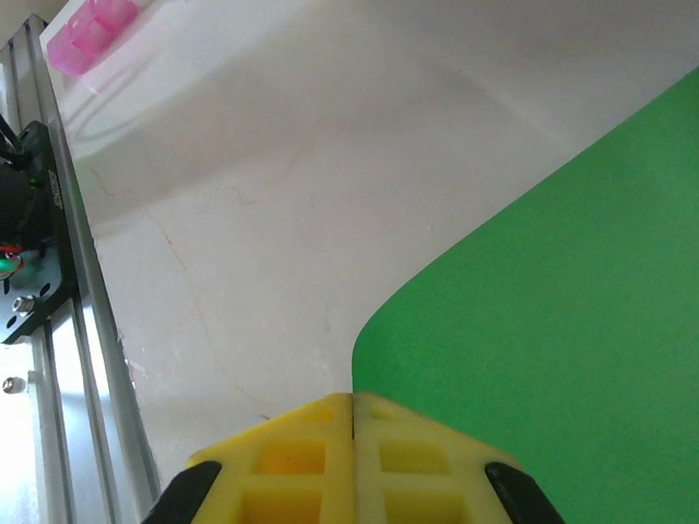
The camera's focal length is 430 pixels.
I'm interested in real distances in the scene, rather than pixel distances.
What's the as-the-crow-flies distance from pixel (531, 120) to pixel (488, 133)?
Straight line: 16 millimetres.
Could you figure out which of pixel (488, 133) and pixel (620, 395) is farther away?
Farther: pixel (488, 133)
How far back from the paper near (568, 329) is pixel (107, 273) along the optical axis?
Pixel (107, 273) is 138 millimetres farther back.
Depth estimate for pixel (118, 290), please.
Roughly 257 millimetres from the viewpoint.
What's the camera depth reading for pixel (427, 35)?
I'd say 206 millimetres.
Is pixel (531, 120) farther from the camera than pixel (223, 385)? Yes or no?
no
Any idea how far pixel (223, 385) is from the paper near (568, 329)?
About 146 millimetres.
